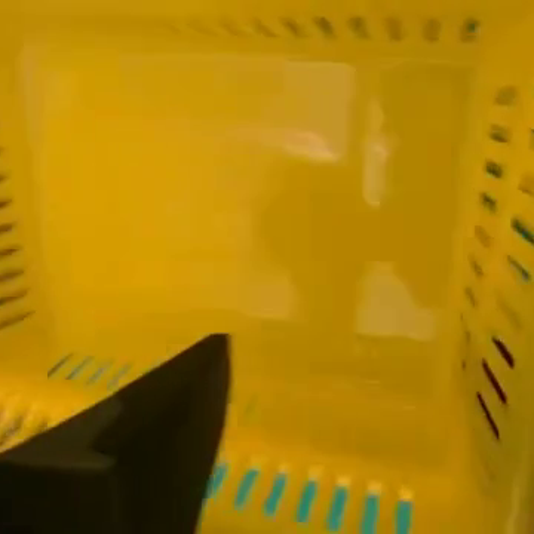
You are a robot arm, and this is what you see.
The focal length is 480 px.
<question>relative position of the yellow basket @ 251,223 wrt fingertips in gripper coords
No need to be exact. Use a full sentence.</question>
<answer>Relative to the jaws and in their own frame, the yellow basket @ 251,223 is 3 cm to the left, 2 cm up and 4 cm forward.</answer>
